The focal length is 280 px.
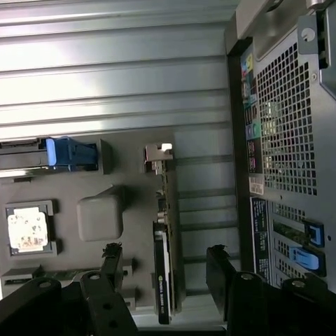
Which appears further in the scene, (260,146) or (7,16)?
(7,16)

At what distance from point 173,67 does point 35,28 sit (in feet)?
0.561

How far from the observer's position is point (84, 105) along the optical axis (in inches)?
12.73

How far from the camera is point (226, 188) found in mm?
334

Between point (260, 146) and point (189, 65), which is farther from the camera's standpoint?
point (189, 65)

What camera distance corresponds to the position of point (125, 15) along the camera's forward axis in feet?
1.061

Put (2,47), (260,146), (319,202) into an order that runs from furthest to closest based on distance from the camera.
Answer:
(2,47), (260,146), (319,202)

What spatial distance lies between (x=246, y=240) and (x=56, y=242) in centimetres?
21.9

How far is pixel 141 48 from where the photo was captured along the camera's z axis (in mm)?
325

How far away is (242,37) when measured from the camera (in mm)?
275

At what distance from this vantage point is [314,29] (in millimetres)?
181

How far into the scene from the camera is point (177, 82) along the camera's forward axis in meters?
0.329

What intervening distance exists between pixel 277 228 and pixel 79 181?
0.227m

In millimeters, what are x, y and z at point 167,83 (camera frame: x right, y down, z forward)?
(-2, -100, 328)

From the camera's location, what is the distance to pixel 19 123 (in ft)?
1.049

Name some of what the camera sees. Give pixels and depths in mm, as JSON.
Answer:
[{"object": "gpu", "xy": [163, 245], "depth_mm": 249}]

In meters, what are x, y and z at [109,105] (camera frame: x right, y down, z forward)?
(-0.070, -0.074, 0.325)

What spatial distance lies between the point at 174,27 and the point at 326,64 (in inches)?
7.79
